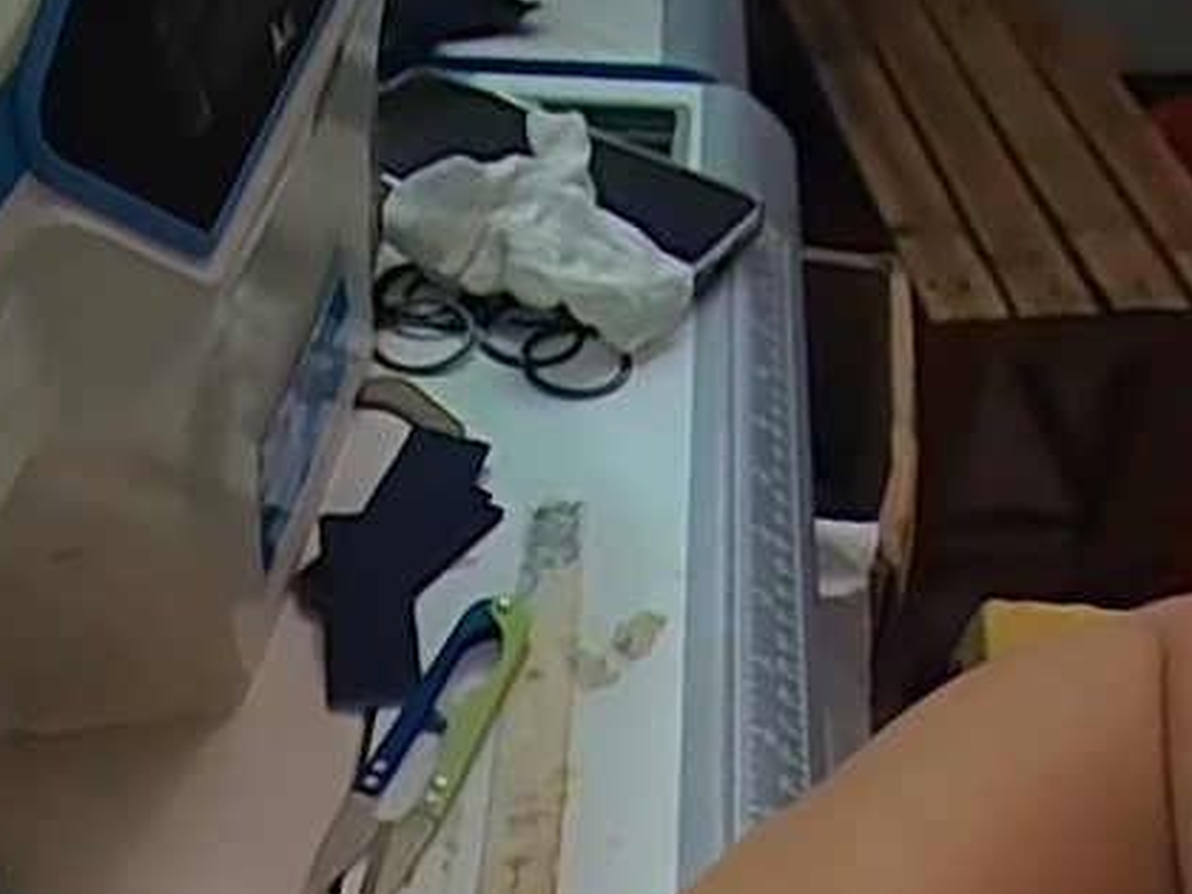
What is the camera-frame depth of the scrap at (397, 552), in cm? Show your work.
Edge pixels: (472, 438), (331, 710)
Actual span parallel to the image plane ≈ 8.5 cm
Span in pixels = sqrt((472 - 331)^2 + (710 - 438)^2) = 306 px
Focal length ≈ 1640 px
Distance from the camera = focal length * actual span / span in pixels = 1640 * 8.5 / 306 = 45.6 cm
